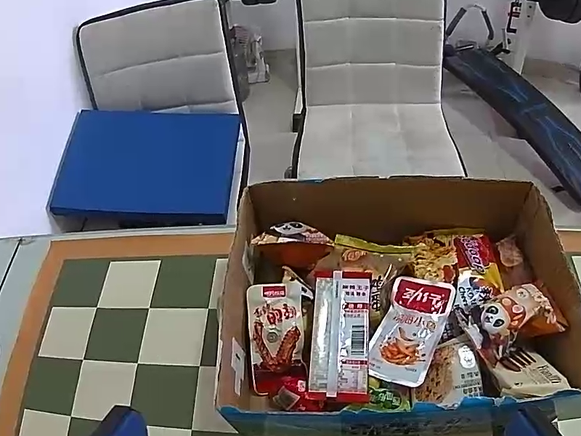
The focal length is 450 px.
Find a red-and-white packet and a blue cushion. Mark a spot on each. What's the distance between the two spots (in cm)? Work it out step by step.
Red-and-white packet: pixel (412, 329), depth ≈ 42.8 cm
Blue cushion: pixel (147, 170), depth ≈ 90.3 cm
Gap in the image plane ≈ 55.5 cm
Depth gap = 90.3 - 42.8 = 47.5 cm
Straight-line distance = sqrt(gap in the image plane^2 + depth gap^2) = sqrt(55.5^2 + 47.5^2) = 73.1 cm
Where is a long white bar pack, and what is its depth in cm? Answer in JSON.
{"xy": [338, 340], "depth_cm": 41.3}
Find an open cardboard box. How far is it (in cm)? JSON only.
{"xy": [553, 251], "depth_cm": 41.0}
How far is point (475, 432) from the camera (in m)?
0.408
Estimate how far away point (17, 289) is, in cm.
53.0
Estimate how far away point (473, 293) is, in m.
0.441
